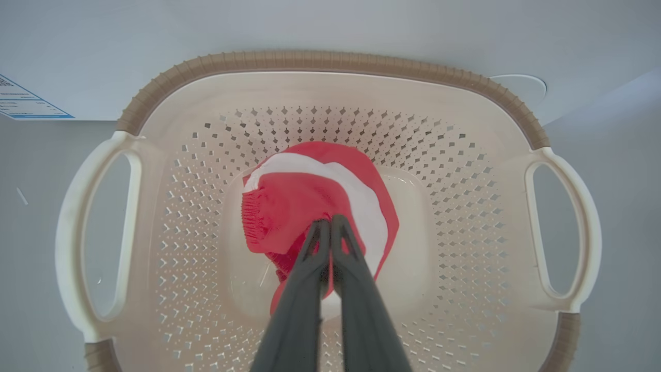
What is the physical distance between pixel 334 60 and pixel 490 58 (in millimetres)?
131

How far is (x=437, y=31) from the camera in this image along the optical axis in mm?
177

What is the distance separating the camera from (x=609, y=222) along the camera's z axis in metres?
0.402

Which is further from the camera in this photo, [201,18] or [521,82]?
[521,82]

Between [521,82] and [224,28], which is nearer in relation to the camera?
[224,28]

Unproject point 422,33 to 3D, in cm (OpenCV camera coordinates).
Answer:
(6.6, -11.9, 17.9)

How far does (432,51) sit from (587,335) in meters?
0.469

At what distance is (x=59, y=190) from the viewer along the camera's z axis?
259 mm

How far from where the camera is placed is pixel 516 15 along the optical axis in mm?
163

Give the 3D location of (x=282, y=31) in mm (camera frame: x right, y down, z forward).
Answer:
(-34, -116, 173)

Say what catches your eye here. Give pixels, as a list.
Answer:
- red fabric (288, 206)

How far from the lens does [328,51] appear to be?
18.9 cm

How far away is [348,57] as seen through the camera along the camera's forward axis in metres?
0.189

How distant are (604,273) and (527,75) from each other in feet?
1.269

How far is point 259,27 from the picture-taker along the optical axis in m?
0.169

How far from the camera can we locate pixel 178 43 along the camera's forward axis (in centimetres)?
17.8

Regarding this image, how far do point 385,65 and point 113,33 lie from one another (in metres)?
0.192
